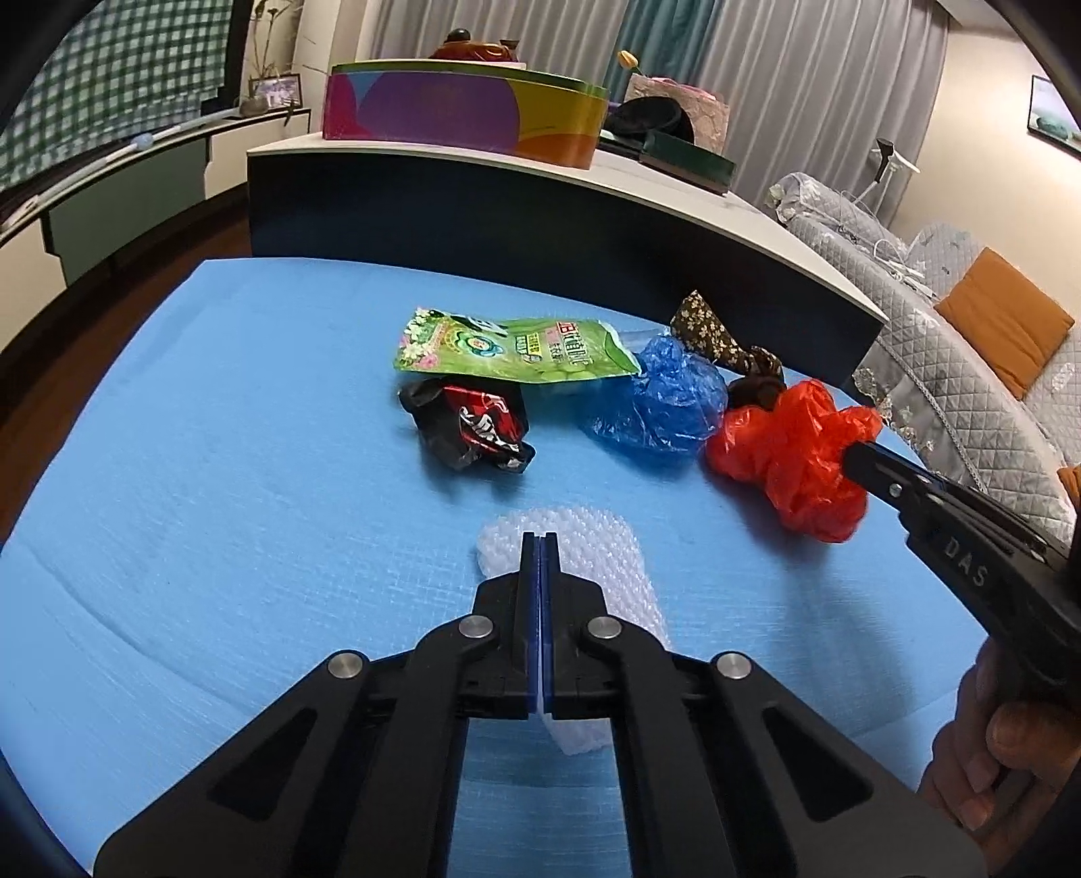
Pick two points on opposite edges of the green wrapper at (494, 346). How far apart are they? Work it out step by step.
Real size ≈ 12.1 cm
Opposite edges: (401, 340), (634, 356)
Size in pixels = √((634 - 401)² + (356 - 340)²) = 234 px
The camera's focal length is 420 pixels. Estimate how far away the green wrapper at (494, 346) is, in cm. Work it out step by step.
Depth = focal length × real size / size in pixels = 420 × 12.1 / 234 = 21.7 cm
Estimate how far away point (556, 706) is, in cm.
6.5
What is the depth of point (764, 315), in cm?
28.8
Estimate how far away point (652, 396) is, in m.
0.20
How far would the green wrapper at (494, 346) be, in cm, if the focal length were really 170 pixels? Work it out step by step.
Depth = focal length × real size / size in pixels = 170 × 12.1 / 234 = 8.8 cm
